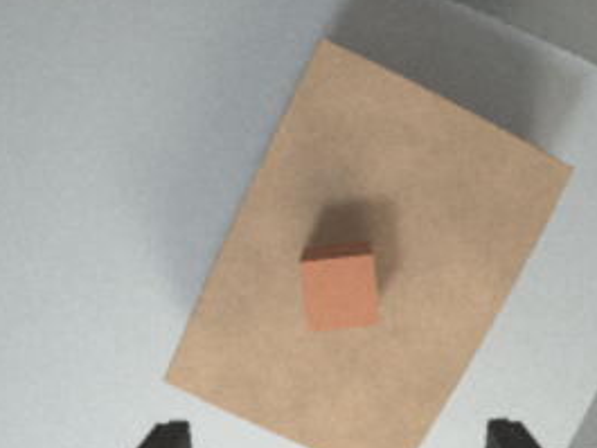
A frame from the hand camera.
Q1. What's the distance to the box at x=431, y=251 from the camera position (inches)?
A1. 13.7 inches

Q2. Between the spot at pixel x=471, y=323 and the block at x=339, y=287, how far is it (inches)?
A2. 3.7 inches

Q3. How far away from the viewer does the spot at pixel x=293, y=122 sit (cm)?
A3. 34.2 centimeters

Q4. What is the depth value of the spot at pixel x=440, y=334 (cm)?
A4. 35.7 centimeters

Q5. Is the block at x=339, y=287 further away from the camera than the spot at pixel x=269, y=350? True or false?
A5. false

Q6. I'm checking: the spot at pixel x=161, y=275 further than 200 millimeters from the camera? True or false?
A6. true

